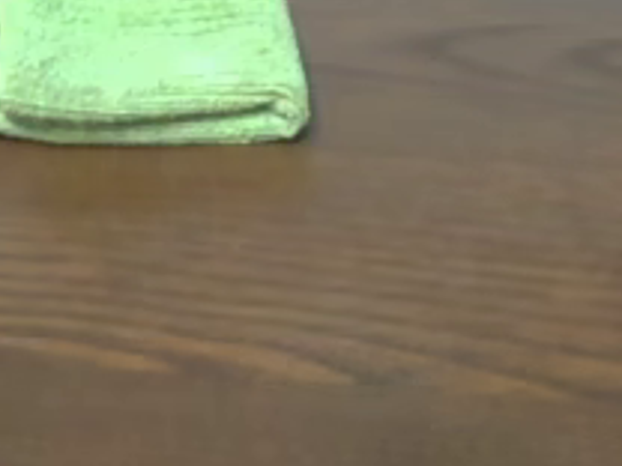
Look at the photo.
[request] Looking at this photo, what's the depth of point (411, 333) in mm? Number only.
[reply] 342
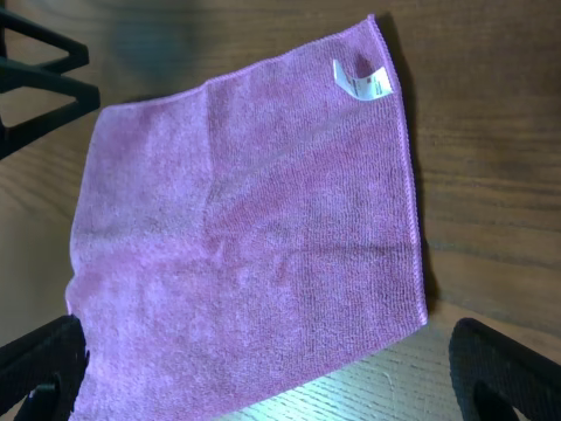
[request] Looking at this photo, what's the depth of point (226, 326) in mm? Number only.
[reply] 257
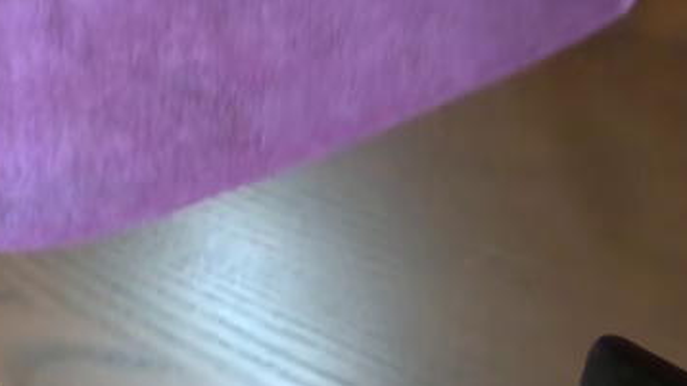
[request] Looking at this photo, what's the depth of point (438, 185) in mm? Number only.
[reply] 223
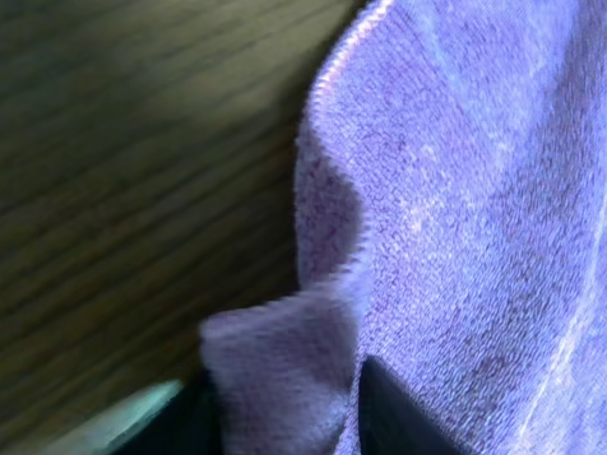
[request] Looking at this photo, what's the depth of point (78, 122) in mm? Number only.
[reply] 85
